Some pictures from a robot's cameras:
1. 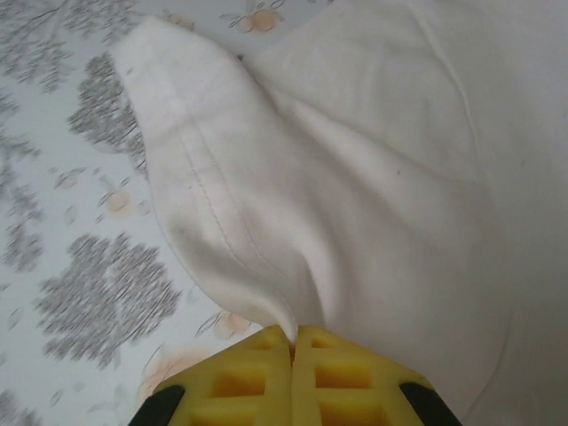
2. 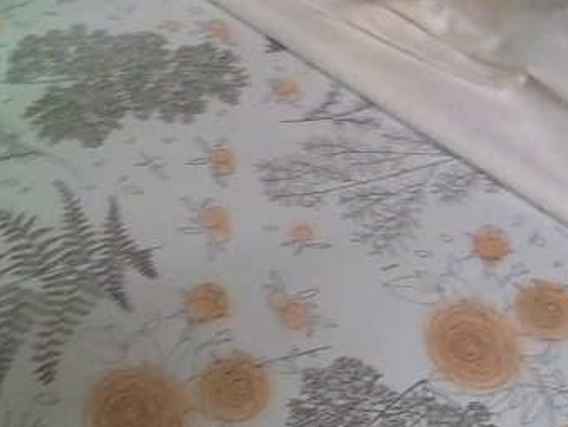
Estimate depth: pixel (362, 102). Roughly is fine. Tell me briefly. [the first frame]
The z-distance from the camera to pixel (362, 102) is 176mm.

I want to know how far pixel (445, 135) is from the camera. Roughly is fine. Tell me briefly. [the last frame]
In camera coordinates, pixel (445, 135) has a depth of 360mm.

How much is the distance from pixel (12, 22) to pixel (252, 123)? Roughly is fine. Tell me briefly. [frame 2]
A string stretched from pixel (12, 22) to pixel (252, 123) would measure 153mm.

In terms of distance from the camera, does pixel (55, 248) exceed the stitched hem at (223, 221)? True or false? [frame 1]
true

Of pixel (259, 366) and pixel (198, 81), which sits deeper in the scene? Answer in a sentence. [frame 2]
When pixel (259, 366) and pixel (198, 81) are compared by camera distance, the farther is pixel (198, 81).

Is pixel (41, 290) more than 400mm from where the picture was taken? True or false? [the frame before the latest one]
false

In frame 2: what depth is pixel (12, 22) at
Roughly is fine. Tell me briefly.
Judging by eye, pixel (12, 22) is 361mm from the camera.

